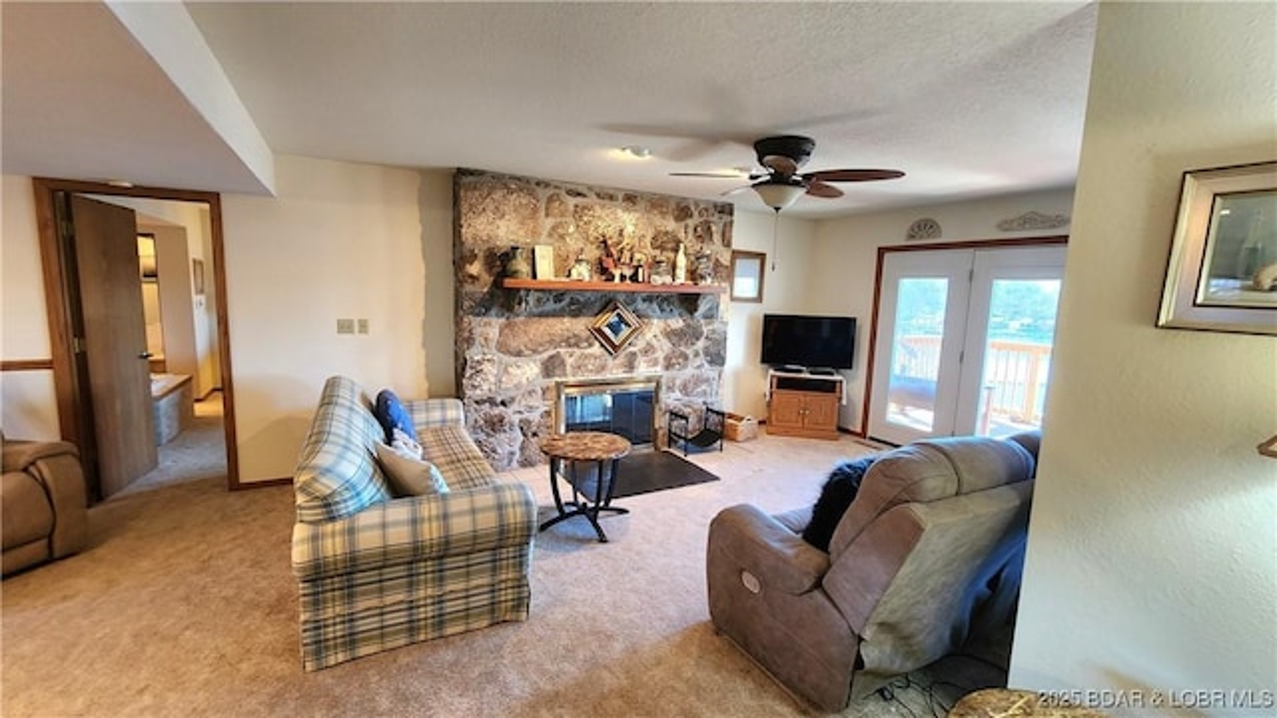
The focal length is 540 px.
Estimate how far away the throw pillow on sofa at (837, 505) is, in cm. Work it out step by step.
Edge pixels: (864, 457), (816, 549)
Actual size ~ 38.3 cm
Apparent size = sqrt((864 - 816)**2 + (549 - 457)**2) = 104 px
Distance from the camera = focal length * actual size / apparent size = 540 * 38.3 / 104 = 198.9 cm
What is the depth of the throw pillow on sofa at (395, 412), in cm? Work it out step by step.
Edge pixels: (388, 389), (409, 437)
Actual size ~ 32.0 cm
Apparent size = sqrt((409 - 388)**2 + (437 - 389)**2) = 52 px
Distance from the camera = focal length * actual size / apparent size = 540 * 32.0 / 52 = 332.3 cm
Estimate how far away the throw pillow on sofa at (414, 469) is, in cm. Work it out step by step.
Edge pixels: (376, 461), (447, 490)
Actual size ~ 33.3 cm
Apparent size = sqrt((447 - 376)**2 + (490 - 461)**2) = 77 px
Distance from the camera = focal length * actual size / apparent size = 540 * 33.3 / 77 = 233.5 cm
